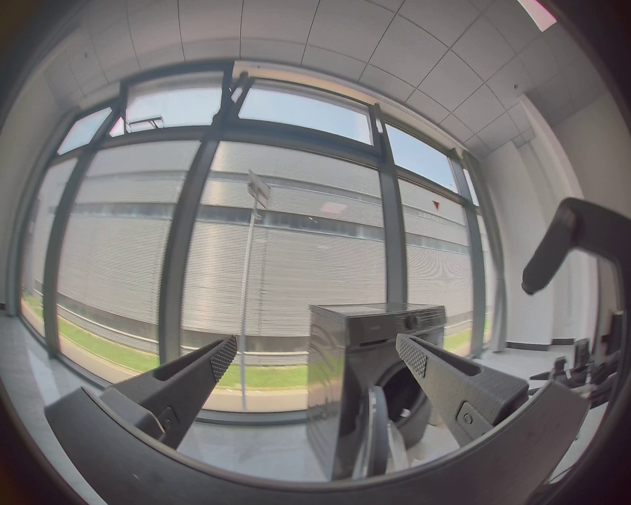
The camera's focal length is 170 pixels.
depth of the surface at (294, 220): 114.0 centimeters
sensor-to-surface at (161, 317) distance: 67.5 centimeters
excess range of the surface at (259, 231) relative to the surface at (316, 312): 32.0 centimeters
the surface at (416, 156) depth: 159.5 centimeters
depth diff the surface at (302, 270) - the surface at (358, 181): -25.8 centimeters
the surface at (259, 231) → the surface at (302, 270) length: 36.7 centimeters
